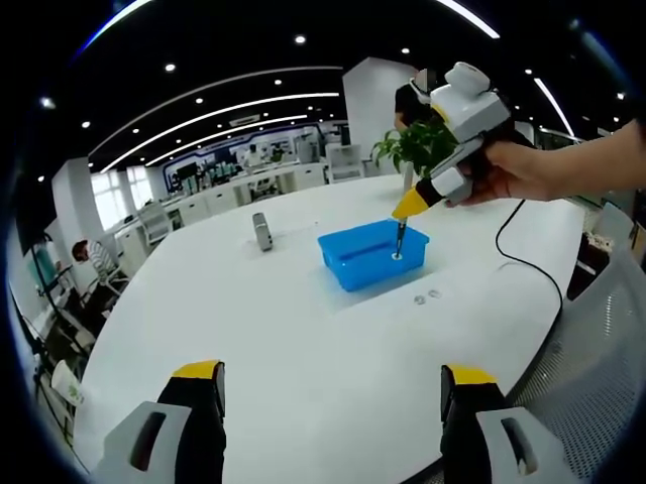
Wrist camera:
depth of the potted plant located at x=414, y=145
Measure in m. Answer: Close to 0.611 m.
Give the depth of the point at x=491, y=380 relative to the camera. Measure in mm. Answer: Somewhere near 68 mm.
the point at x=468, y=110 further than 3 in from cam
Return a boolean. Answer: True
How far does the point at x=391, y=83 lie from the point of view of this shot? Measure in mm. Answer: About 2103 mm.
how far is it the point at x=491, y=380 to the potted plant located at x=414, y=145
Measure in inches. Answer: 28.9 in
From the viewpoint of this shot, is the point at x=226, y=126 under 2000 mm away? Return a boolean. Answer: False
